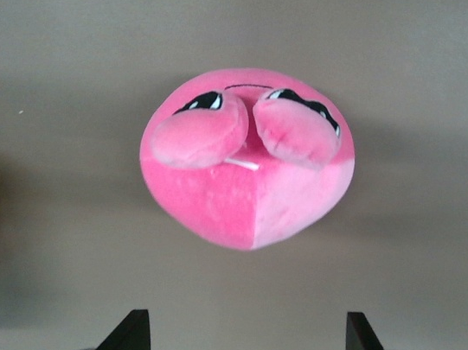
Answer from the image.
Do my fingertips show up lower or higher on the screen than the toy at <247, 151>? lower
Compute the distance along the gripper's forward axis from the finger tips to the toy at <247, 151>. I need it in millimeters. approximately 70 mm
